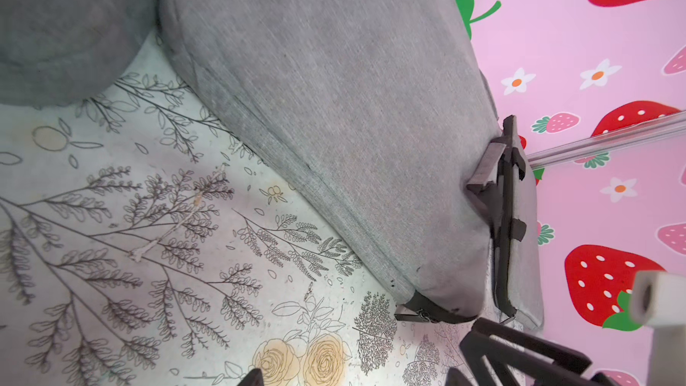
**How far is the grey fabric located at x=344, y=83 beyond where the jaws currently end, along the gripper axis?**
13.3 centimeters

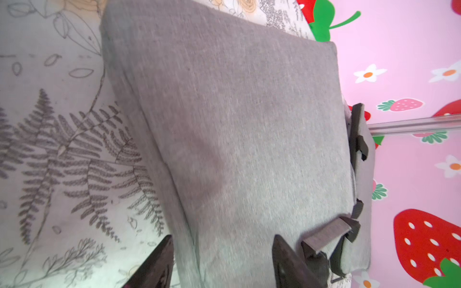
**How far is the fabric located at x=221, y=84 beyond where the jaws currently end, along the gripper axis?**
7.5 centimeters

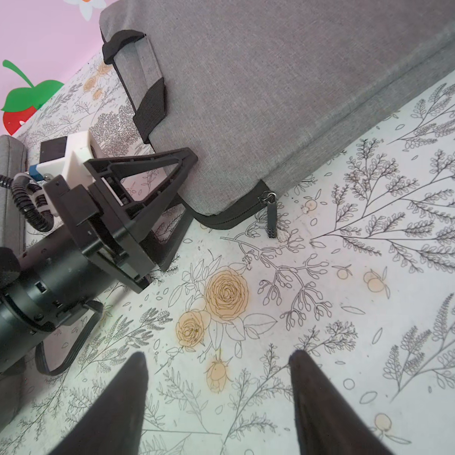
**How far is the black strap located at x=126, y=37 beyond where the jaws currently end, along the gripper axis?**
33.7 centimeters

